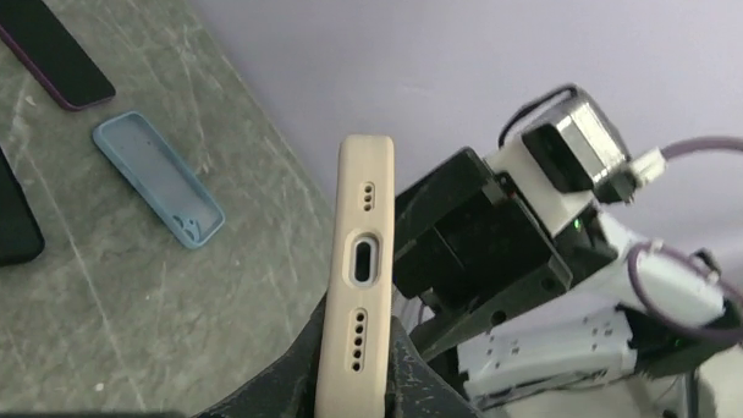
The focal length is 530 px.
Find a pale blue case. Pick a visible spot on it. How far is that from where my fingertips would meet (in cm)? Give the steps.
Where the fingertips would meet: at (362, 322), depth ≈ 14.9 cm
Pale blue case: at (131, 143), depth ≈ 54.6 cm
Ahead = object depth - fingertip depth = 54.6 - 14.9 = 39.7 cm
Right of the fingertips ≈ -25.6 cm
Down from the fingertips ≈ -13.8 cm
Straight-line distance = √(ahead² + right² + down²) = √(39.7² + (-25.6)² + (-13.8)²) = 49.2 cm
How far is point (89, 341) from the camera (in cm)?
42.8
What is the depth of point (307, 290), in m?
0.70
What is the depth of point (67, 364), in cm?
40.5
